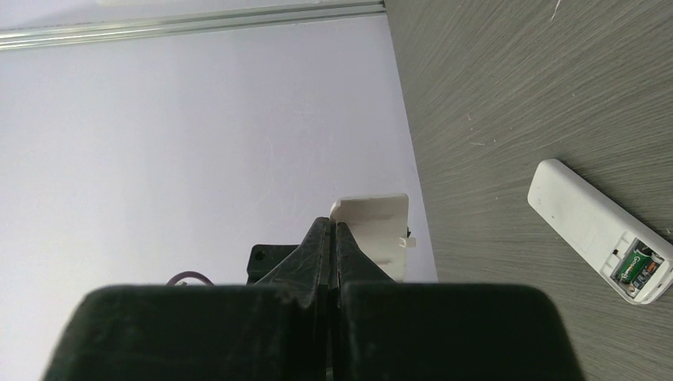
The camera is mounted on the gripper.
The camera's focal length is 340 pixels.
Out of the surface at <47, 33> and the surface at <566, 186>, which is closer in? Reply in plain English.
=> I'd say the surface at <566, 186>.
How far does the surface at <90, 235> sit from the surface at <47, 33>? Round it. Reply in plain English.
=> Roughly 46 cm in a straight line.
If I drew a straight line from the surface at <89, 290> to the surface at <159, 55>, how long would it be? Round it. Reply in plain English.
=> Somewhere around 53 cm.
